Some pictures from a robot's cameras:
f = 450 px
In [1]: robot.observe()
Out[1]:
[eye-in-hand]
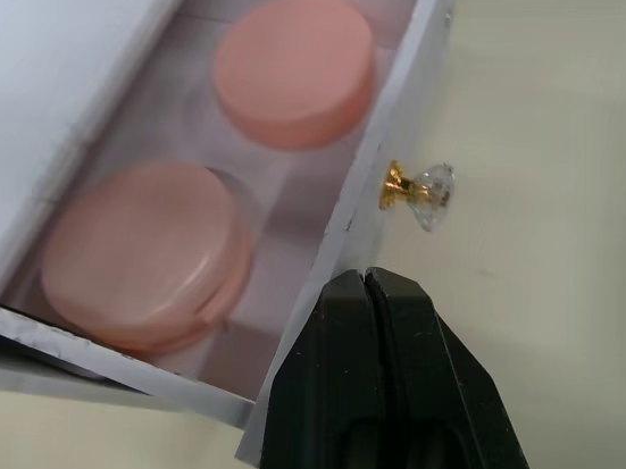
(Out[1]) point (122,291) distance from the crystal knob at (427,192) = 7.7 centimetres
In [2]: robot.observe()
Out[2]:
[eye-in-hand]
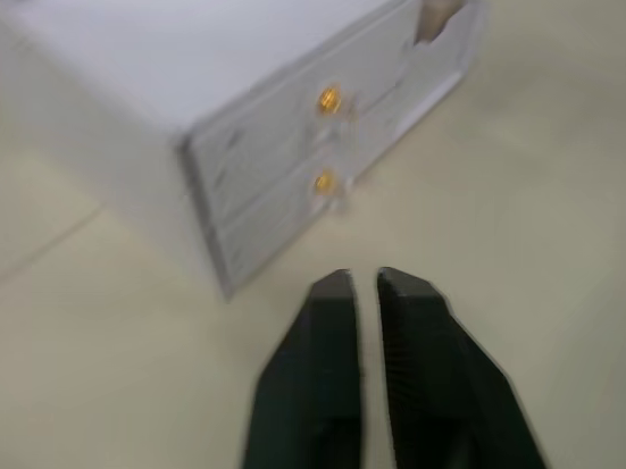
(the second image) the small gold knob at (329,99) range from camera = 22.8 centimetres
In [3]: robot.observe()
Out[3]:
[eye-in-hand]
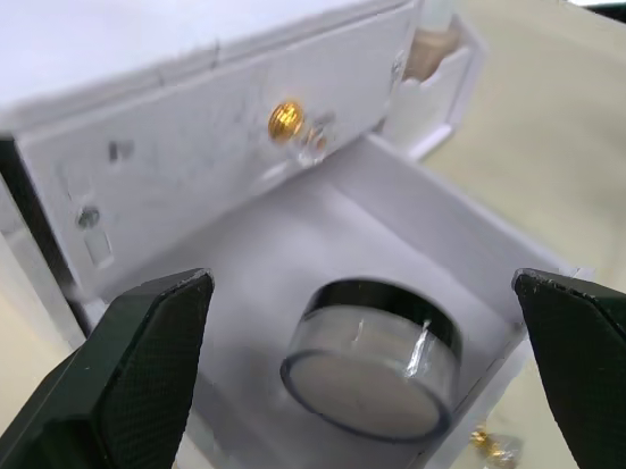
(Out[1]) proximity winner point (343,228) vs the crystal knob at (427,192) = point (343,228)
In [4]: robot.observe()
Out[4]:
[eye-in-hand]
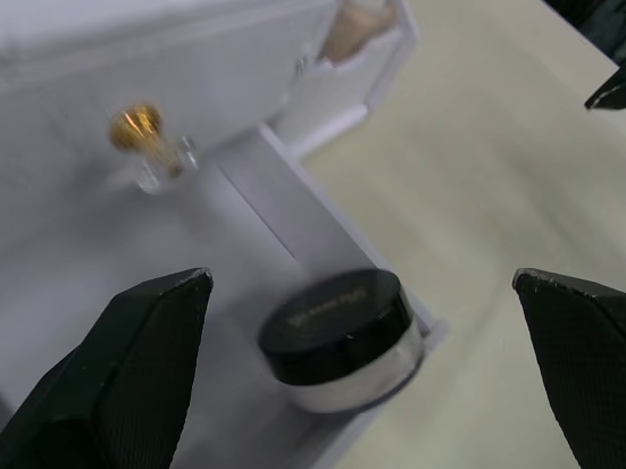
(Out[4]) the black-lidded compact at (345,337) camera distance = 13.9 centimetres
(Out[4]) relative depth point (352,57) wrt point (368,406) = 10.6 centimetres
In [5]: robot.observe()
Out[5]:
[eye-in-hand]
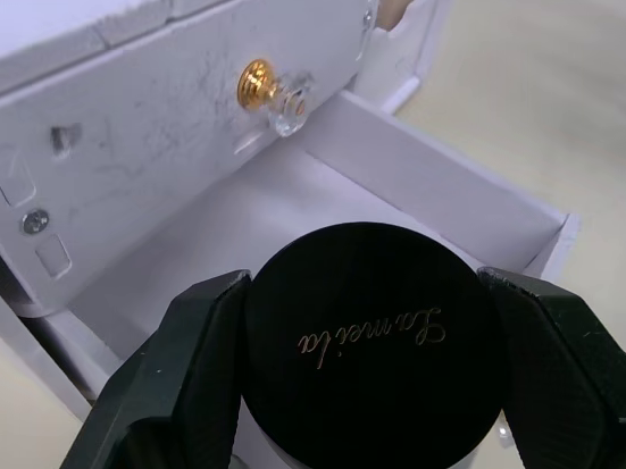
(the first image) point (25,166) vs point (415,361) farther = point (25,166)
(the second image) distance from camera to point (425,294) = 7.7 centimetres
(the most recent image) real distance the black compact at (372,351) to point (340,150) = 14.6 centimetres
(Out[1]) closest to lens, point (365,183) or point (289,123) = point (365,183)
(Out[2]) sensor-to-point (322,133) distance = 23.9 centimetres
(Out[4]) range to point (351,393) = 14.2 centimetres
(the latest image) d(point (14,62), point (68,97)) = 1.0 centimetres
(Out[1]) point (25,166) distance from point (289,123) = 6.2 centimetres
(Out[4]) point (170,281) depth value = 8.7 centimetres
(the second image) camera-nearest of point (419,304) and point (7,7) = point (419,304)
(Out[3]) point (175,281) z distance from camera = 8.9 centimetres
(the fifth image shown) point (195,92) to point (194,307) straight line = 6.6 centimetres
